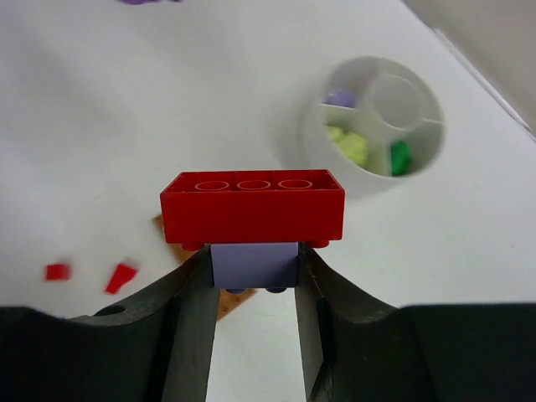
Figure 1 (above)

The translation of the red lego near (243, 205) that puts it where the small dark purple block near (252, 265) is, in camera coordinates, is 0.3 cm right, 2.3 cm down and 0.8 cm forward.
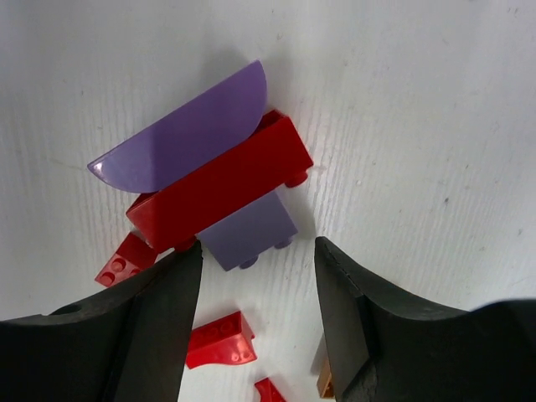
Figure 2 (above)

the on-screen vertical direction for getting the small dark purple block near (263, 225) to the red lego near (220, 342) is down
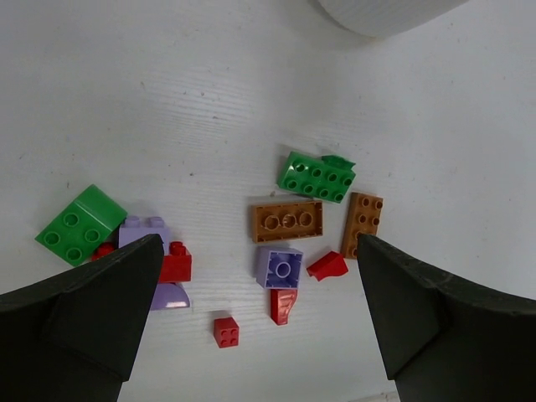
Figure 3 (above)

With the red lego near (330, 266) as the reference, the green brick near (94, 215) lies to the left in the picture.
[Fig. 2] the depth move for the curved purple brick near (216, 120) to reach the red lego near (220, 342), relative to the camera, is farther
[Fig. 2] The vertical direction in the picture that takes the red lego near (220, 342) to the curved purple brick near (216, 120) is up.
